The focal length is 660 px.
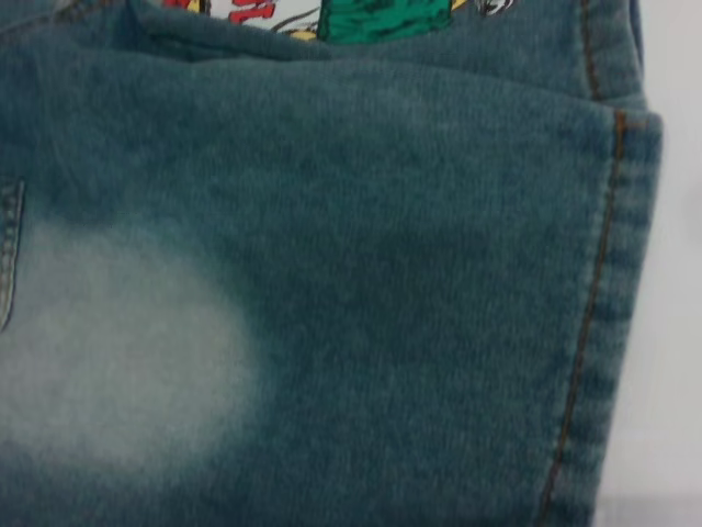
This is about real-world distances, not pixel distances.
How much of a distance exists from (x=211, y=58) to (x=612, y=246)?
0.581ft

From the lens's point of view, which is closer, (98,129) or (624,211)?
(624,211)

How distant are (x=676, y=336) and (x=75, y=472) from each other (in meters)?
0.220

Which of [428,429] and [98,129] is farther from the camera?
[98,129]

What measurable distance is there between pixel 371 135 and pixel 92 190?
4.78 inches

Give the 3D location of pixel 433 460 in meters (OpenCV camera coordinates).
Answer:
(0.025, 0.065, 0.221)

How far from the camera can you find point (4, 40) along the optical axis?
29.0cm

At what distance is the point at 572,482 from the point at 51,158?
0.240 metres

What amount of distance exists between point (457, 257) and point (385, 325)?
35mm

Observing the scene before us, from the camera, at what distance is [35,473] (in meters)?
0.259

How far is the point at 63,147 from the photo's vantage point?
28.1 centimetres

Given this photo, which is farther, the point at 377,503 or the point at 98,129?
the point at 98,129

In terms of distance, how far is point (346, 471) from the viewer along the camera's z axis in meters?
0.227

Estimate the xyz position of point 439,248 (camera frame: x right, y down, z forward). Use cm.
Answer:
(2.9, -0.6, 23.6)

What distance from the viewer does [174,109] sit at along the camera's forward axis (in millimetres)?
259

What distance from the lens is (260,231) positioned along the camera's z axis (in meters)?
0.259

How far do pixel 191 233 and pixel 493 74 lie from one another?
13.2 centimetres

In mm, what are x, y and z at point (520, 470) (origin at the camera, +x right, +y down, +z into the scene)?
(52, 66, 214)

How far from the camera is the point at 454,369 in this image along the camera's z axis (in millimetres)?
226

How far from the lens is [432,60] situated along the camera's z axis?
259mm

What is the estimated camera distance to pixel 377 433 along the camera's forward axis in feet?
0.747
